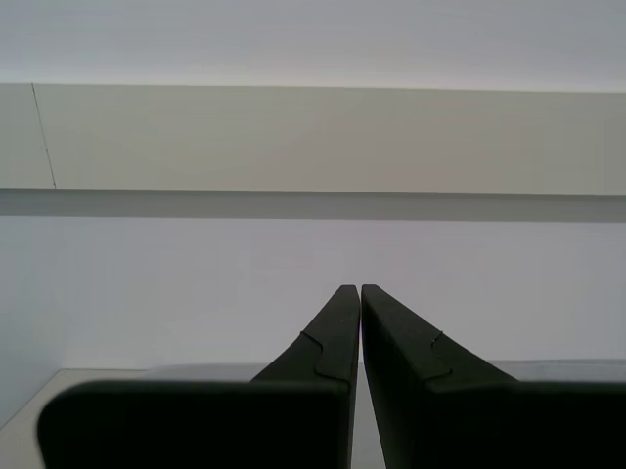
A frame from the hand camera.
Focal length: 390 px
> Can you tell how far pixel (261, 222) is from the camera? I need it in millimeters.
Around 497mm.
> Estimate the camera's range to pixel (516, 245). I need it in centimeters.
I'd estimate 51.2cm.
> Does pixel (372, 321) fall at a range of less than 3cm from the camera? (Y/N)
N
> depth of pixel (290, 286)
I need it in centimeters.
About 53.0cm.
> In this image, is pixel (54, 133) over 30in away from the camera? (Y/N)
N
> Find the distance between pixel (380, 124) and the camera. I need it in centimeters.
Maybe 41.6cm.
